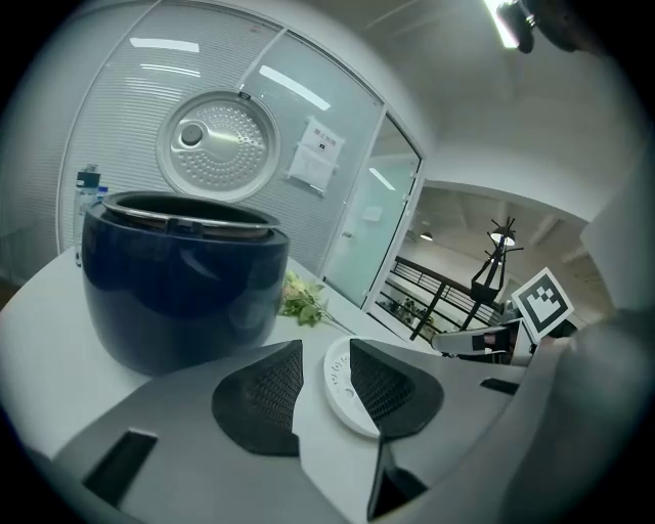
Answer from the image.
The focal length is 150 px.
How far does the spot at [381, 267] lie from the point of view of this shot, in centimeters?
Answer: Around 196.0cm.
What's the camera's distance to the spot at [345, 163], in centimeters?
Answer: Around 111.8cm.
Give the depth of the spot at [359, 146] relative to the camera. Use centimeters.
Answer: Around 111.2cm.
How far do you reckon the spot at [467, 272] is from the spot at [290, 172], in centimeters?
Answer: Around 539.5cm.
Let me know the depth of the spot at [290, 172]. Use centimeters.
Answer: Around 94.7cm.
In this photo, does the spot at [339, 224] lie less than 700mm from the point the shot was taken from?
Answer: No.
